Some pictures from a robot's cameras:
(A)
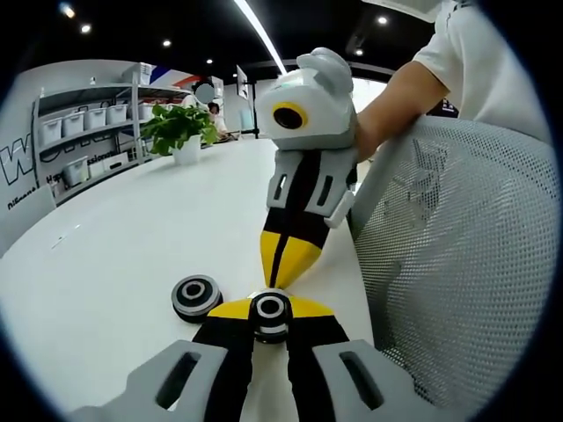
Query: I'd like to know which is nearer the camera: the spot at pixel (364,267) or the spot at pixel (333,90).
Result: spot at pixel (333,90)
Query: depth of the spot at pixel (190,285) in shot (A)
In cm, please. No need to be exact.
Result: 13
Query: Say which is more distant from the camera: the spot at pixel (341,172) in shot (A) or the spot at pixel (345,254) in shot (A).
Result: spot at pixel (345,254) in shot (A)
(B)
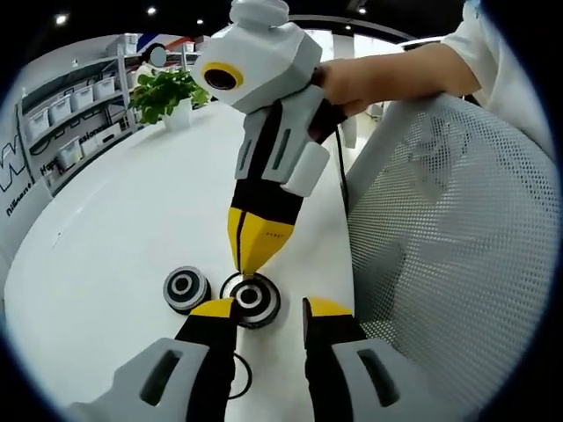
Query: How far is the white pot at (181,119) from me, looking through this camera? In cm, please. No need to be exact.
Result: 63
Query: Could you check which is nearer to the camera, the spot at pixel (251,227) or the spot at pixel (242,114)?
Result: spot at pixel (251,227)
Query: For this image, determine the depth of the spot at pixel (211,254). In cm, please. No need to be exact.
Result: 18
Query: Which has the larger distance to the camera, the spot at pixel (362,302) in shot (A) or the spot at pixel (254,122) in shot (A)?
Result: spot at pixel (254,122) in shot (A)
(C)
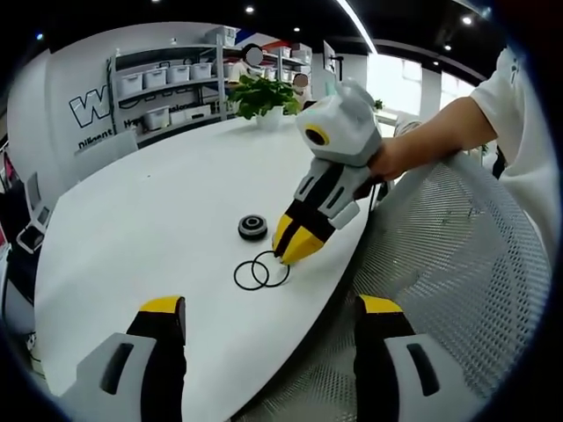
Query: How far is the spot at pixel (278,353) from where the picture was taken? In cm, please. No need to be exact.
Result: 14
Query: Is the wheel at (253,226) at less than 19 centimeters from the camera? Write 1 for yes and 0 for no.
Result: 0
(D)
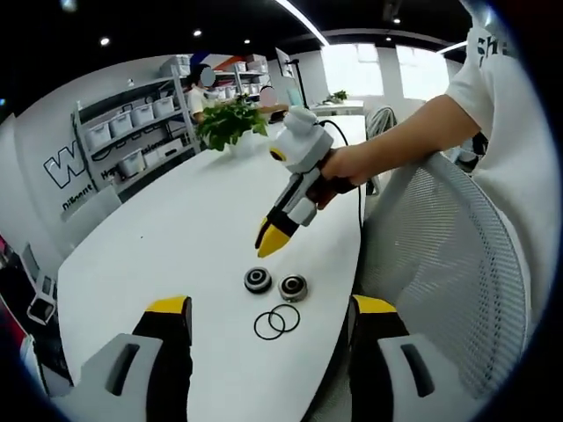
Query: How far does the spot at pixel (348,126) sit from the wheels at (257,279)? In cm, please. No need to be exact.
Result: 126
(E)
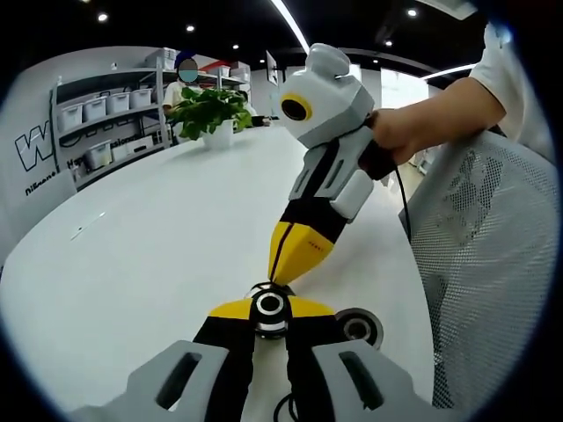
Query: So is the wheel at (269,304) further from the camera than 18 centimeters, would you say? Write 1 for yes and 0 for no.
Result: 0
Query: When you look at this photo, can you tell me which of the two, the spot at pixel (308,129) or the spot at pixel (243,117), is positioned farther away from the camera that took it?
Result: spot at pixel (243,117)
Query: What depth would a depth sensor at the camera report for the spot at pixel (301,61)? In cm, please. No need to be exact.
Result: 403
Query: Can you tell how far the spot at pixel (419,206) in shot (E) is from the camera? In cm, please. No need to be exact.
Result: 22
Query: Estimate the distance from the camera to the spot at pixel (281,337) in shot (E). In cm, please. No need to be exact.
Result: 11
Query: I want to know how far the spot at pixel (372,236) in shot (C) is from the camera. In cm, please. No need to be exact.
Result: 27
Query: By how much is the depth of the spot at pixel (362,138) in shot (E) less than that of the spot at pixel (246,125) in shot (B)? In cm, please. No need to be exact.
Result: 3
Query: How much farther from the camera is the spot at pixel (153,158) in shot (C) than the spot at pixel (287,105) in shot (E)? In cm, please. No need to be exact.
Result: 52
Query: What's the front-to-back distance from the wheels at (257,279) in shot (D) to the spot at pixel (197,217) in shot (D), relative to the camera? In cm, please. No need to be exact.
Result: 23
